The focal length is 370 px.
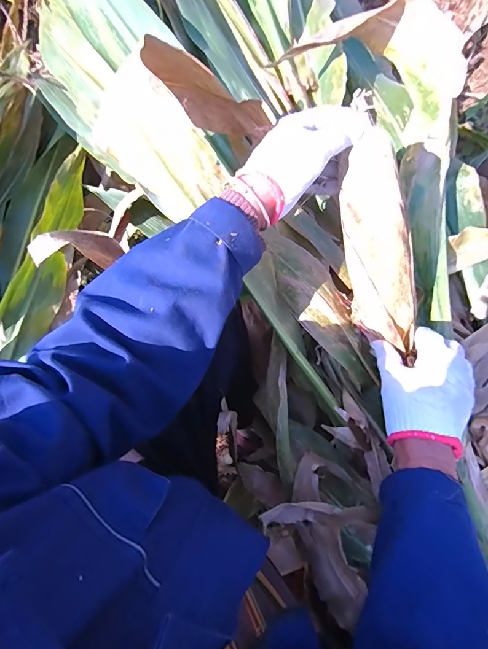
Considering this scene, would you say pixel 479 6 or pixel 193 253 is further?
pixel 479 6

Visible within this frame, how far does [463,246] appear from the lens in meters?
0.516

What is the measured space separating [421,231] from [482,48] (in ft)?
3.533

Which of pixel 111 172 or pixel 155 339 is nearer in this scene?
pixel 155 339

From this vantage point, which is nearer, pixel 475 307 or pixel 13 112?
pixel 475 307

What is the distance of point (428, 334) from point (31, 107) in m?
0.978

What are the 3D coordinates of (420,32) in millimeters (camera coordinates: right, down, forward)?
(252, -418, 544)

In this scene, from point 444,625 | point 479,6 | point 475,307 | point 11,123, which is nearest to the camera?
point 444,625

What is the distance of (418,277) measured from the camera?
0.493m

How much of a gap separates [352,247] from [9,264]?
2.431ft

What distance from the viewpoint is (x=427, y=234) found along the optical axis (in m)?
0.484

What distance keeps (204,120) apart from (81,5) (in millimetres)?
275

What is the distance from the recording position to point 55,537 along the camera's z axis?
7.92 inches

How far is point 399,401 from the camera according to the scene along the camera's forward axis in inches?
15.53

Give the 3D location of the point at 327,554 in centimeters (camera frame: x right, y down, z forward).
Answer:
(10.8, 29.8, 48.7)

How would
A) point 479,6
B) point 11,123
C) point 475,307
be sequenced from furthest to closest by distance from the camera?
point 479,6
point 11,123
point 475,307

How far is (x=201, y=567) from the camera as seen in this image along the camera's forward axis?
0.256 m

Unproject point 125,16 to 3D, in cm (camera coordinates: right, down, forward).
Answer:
(-16.3, -42.4, 51.0)

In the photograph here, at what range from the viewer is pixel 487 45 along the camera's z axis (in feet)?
3.729

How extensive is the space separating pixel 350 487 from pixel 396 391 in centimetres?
16.7

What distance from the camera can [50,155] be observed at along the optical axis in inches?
32.72

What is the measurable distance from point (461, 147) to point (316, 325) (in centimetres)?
80.7

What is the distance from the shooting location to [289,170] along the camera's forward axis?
0.351m
